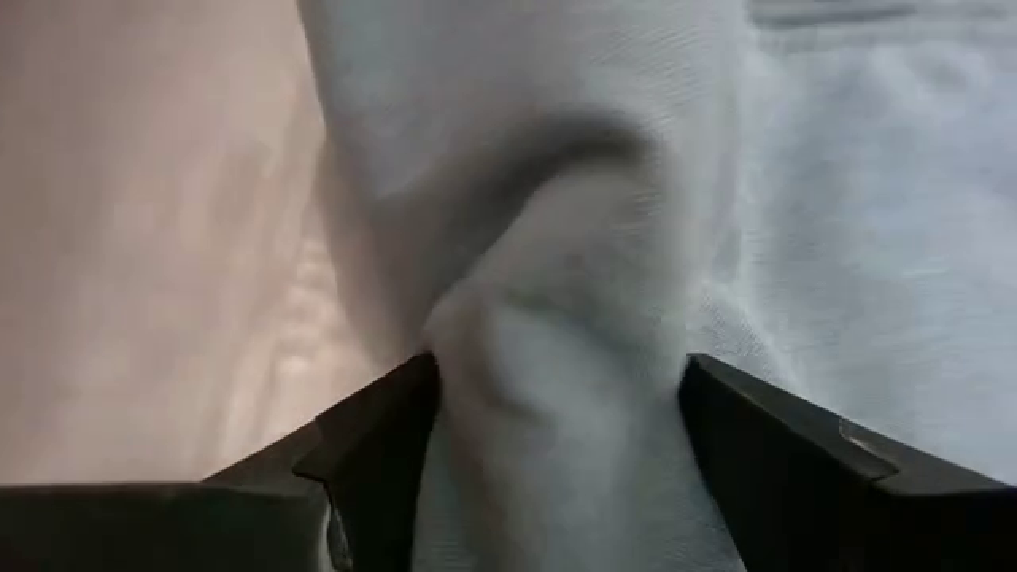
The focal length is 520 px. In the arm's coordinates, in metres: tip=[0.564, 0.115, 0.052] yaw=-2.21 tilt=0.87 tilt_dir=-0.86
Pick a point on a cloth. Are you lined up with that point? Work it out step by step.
Cloth: pixel (665, 177)
Going straight down, the gripper lands at: (560, 381)
Error right in the picture ≈ 0.015 m
Error up in the picture ≈ 0.036 m
Picture right, in the arm's axes = (cos(yaw), sin(yaw)) = (cos(-2.21), sin(-2.21)) = (-0.597, -0.803)
Picture up, in the arm's axes = (-sin(yaw), cos(yaw)) = (0.803, -0.597)
Move = error right × picture right + error up × picture up = 0.015 × (-0.597, -0.803) + 0.036 × (0.803, -0.597) = (0.020, -0.034) m
Goal = tip + move = (0.564, 0.115) + (0.020, -0.034) = (0.584, 0.081) m
Distance to move = √(0.020² + (-0.034)²) = 0.039 m
Lined up (within 0.02 m)? 0.039 ≥ 0.02, so no
